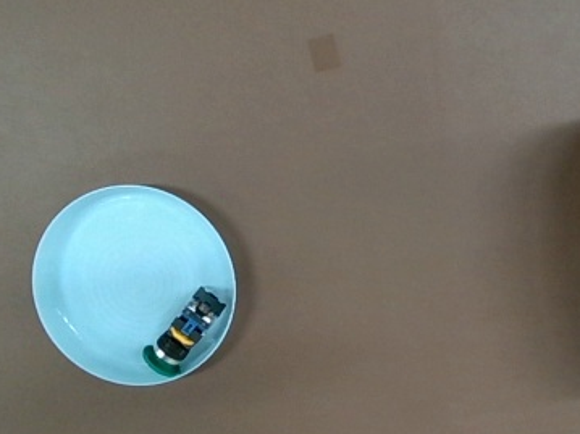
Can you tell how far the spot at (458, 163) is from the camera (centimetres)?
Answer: 54.3 cm
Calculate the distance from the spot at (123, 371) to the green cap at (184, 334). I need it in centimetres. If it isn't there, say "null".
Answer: 8.4 cm
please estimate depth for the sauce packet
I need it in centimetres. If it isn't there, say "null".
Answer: null
